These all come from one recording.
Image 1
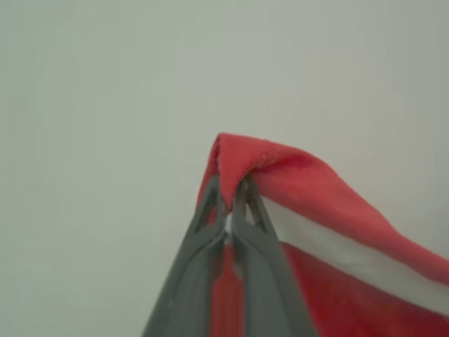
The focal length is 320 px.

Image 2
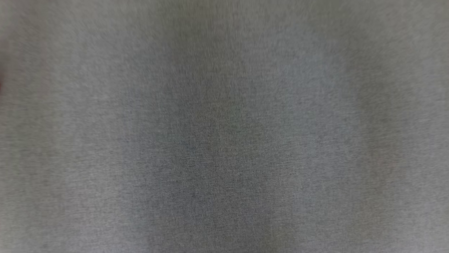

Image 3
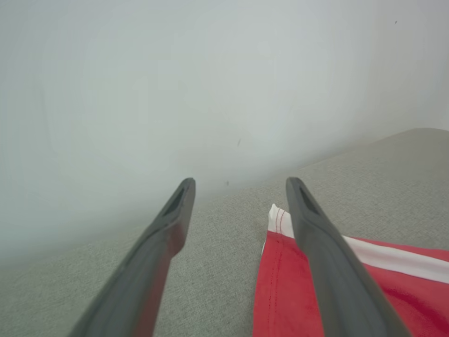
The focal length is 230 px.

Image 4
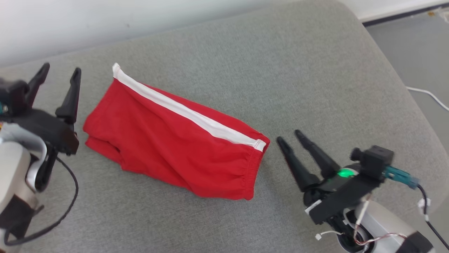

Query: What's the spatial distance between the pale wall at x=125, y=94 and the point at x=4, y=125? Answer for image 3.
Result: 6.0 inches
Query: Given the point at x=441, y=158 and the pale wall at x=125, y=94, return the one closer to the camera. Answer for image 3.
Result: The pale wall at x=125, y=94 is in front.
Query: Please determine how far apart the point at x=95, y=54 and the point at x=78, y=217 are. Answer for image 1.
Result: That's roughly 7.4 inches.
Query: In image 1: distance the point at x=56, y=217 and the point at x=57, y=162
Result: Estimated: 2.4 inches.
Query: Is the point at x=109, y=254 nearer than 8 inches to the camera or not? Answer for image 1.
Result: nope
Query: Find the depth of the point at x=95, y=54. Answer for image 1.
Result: Roughly 14.5 inches from the viewpoint.
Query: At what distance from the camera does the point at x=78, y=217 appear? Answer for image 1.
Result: Maybe 14.0 inches.
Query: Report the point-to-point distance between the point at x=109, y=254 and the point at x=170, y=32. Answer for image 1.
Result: Roughly 10.7 inches.
